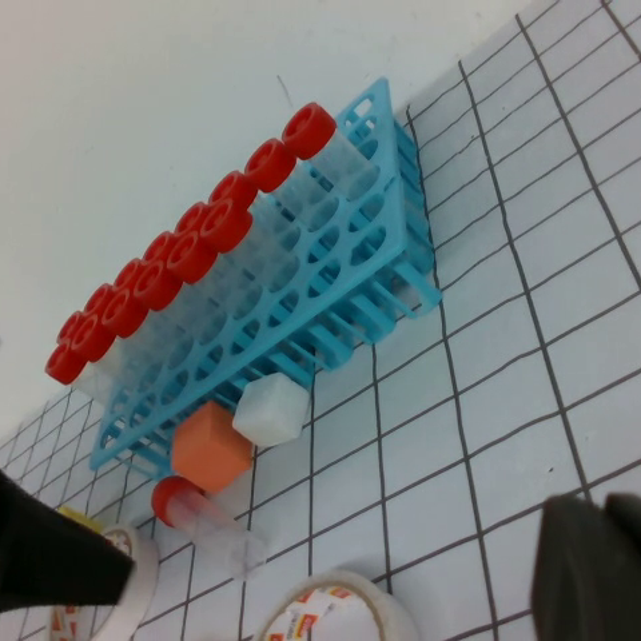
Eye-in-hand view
Q: Pushing it toward the image centre, which direction does the tube go: right or left?
A) right
B) left
A: A
Q: In a y-up frame laid over the photo, is the y component of the offset vector from the tube toward the white block at 277,413 negative or positive?
A) negative
B) positive
A: B
